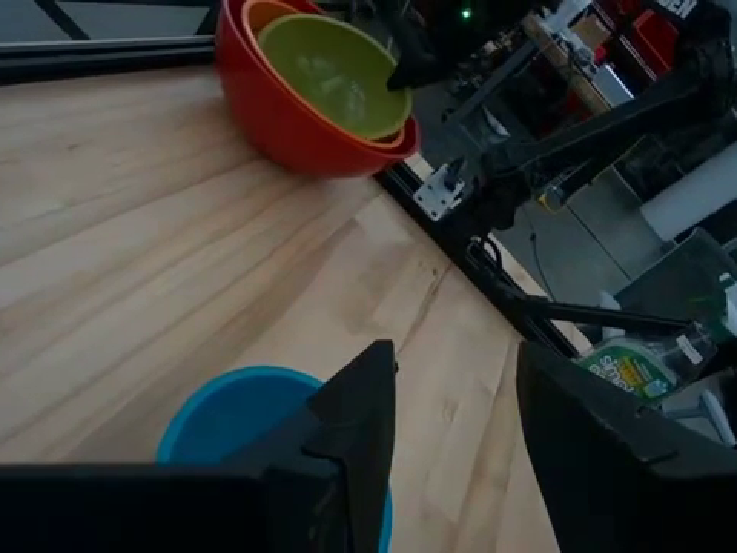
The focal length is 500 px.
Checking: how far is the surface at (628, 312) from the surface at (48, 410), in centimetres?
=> 64.5
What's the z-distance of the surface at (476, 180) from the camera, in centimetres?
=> 71.4
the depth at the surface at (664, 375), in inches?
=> 23.4
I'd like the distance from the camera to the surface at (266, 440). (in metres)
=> 0.066
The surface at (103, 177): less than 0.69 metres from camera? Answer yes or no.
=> Yes
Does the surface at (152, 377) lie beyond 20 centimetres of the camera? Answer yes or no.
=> Yes
